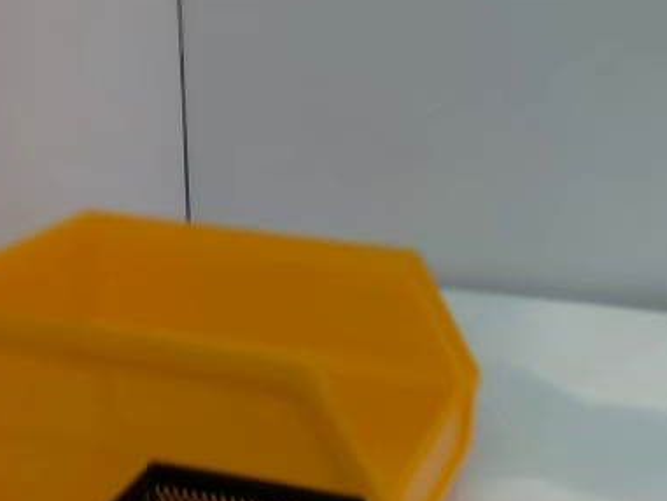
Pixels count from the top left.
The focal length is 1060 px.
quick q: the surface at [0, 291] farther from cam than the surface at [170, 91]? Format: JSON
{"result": false}
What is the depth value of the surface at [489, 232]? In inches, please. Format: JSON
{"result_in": 31.0}
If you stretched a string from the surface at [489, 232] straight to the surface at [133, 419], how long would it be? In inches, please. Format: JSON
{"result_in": 16.5}
